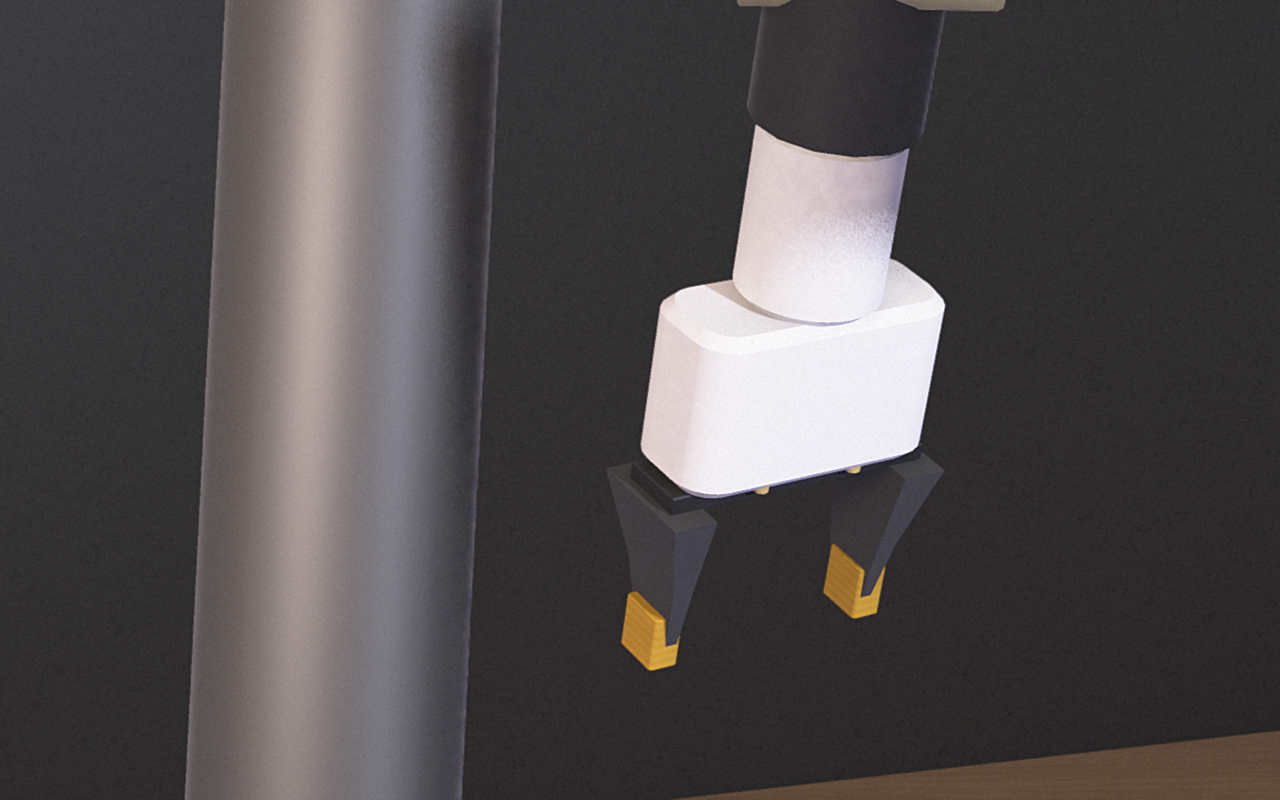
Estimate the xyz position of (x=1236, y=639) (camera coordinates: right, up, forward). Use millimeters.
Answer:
(905, -363, 4773)

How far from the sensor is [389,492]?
1.854 feet

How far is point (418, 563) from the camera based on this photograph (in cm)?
56.9

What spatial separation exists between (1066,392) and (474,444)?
159.73 inches

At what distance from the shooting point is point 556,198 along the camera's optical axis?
424.2 centimetres

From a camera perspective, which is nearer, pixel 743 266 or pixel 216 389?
pixel 216 389

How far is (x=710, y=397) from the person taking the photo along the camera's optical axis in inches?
35.78

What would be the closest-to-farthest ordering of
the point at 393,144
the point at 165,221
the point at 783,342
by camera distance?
1. the point at 393,144
2. the point at 783,342
3. the point at 165,221

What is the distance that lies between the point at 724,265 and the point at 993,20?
0.526 m

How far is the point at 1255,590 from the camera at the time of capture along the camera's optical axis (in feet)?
15.654

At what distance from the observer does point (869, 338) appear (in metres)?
0.926

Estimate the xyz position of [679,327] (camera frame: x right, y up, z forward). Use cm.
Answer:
(1.1, 2.1, 91.1)

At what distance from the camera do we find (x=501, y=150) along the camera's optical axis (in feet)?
13.782

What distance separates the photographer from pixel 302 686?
1.845ft

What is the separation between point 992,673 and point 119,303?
1.421 meters

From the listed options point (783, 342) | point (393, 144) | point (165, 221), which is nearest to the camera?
point (393, 144)

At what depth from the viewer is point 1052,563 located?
15.187ft

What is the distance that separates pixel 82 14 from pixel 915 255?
4.043 feet

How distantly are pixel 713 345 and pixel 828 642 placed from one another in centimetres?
363.6

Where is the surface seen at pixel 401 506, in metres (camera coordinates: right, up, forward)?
(-0.043, -0.019, 0.567)

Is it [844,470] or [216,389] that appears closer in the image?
[216,389]

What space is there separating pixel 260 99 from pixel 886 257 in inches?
14.74
